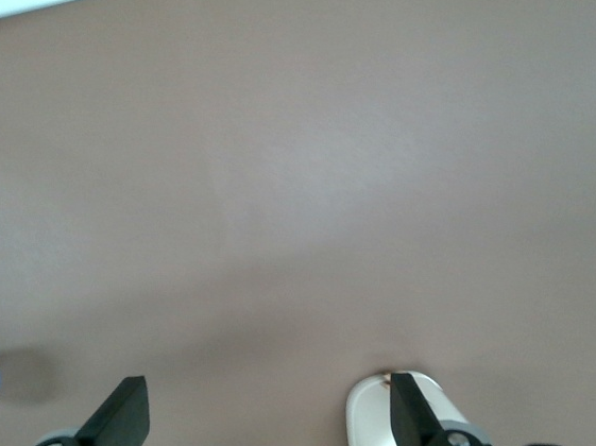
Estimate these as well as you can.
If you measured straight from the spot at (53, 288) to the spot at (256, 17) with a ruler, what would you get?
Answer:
47.1 centimeters
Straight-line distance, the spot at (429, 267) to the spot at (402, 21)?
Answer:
34.2 centimeters
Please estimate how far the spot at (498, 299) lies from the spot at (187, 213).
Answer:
45.8 centimeters
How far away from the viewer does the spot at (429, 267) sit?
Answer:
58.1 centimeters
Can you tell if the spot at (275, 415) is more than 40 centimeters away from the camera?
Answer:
yes
